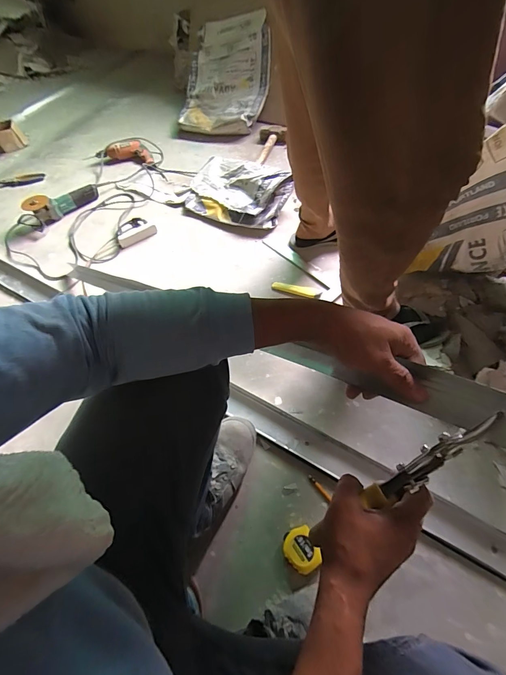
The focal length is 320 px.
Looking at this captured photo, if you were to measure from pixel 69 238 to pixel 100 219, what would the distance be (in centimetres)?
14.4

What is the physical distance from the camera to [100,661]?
26.2cm

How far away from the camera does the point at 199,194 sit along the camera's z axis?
4.123ft

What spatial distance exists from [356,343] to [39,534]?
28.4cm

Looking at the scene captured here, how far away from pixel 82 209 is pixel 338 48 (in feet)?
4.188

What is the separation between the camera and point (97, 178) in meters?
1.506

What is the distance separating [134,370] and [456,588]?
0.720 metres

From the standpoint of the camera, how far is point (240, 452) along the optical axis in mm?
725

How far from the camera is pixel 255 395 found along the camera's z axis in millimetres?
827

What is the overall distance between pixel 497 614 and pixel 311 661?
0.551 meters

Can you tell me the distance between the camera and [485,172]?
671mm

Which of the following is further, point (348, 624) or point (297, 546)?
point (297, 546)

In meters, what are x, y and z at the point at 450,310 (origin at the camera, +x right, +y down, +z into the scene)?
(0.553, -0.082, 0.879)

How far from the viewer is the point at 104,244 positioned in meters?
1.177

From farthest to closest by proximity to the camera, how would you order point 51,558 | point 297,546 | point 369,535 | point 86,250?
point 86,250 > point 297,546 > point 369,535 > point 51,558

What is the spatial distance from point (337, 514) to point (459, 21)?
517 millimetres

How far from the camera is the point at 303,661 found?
28.3 centimetres

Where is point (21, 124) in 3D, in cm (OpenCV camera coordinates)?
(-133.5, -123.9, 176.2)

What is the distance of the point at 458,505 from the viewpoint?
68.3 cm

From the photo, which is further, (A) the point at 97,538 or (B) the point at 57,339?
(B) the point at 57,339

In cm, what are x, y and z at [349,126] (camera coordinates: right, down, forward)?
(13.2, -29.3, 41.4)

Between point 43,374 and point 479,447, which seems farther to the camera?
point 479,447

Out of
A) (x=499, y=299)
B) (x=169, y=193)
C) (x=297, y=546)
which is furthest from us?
(x=169, y=193)
